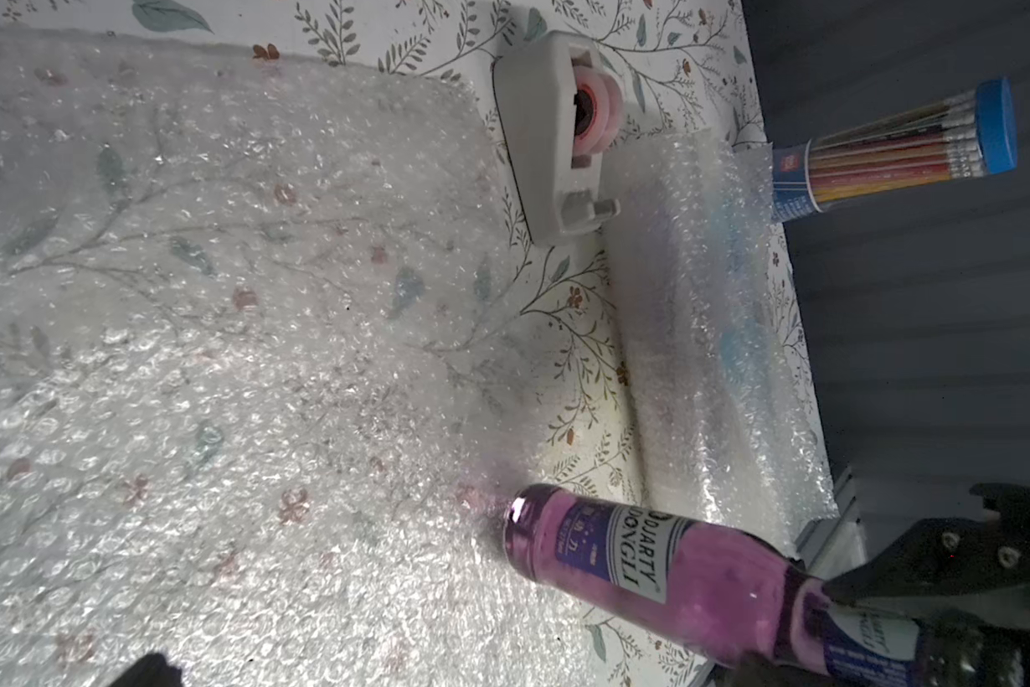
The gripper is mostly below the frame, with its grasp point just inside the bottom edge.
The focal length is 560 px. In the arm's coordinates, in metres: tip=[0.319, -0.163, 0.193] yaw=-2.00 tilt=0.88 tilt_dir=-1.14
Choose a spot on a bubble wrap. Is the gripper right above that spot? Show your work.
Bubble wrap: at (138, 261)
Spot straight below the gripper: (182, 549)
Error right in the picture ≈ -0.026 m
Error up in the picture ≈ 0.109 m
Picture right, in the arm's axes = (cos(yaw), sin(yaw)) = (cos(-2.00), sin(-2.00)) = (-0.416, -0.909)
Picture up, in the arm's axes = (-sin(yaw), cos(yaw)) = (0.909, -0.416)
Move = error right × picture right + error up × picture up = -0.026 × (-0.416, -0.909) + 0.109 × (0.909, -0.416) = (0.110, -0.022) m
Goal = tip + move = (0.319, -0.163) + (0.110, -0.022) = (0.429, -0.185) m
Length of the move = √(0.110² + (-0.022)²) = 0.112 m
Lined up (within 0.02 m)? 0.112 ≥ 0.02, so no
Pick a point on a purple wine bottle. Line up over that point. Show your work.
Purple wine bottle: at (685, 575)
Spot straight below the gripper: (182, 549)
Error right in the picture ≈ 0.168 m
Error up in the picture ≈ -0.011 m
Picture right, in the arm's axes = (cos(yaw), sin(yaw)) = (cos(-2.00), sin(-2.00)) = (-0.416, -0.909)
Picture up, in the arm's axes = (-sin(yaw), cos(yaw)) = (0.909, -0.416)
Move = error right × picture right + error up × picture up = 0.168 × (-0.416, -0.909) + (-0.011) × (0.909, -0.416) = (-0.080, -0.148) m
Goal = tip + move = (0.319, -0.163) + (-0.080, -0.148) = (0.239, -0.311) m
Length of the move = √((-0.080)² + (-0.148)²) = 0.168 m
Lined up to begin with (within 0.02 m)? 0.168 ≥ 0.02, so no
